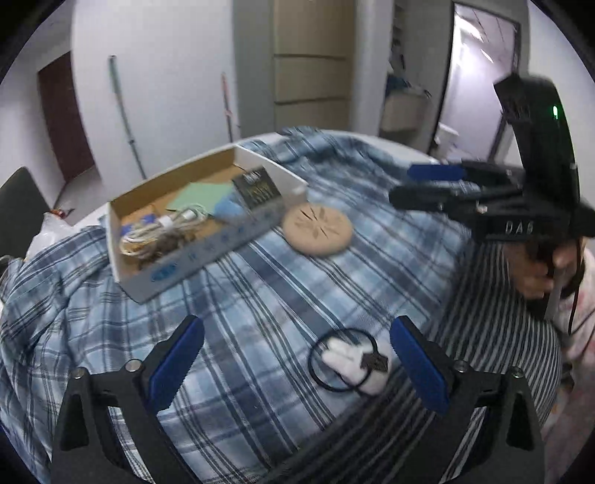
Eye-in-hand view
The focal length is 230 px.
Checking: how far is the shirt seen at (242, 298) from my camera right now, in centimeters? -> Approx. 20.6cm.
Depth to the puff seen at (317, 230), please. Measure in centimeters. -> Approx. 25.2cm.
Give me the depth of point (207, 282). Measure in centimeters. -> Approx. 21.7cm.
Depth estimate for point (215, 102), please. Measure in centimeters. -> Approx. 111.9cm.
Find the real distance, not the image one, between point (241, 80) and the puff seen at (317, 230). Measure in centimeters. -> Approx. 131.4cm.
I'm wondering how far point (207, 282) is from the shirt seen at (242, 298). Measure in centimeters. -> Approx. 4.3cm.
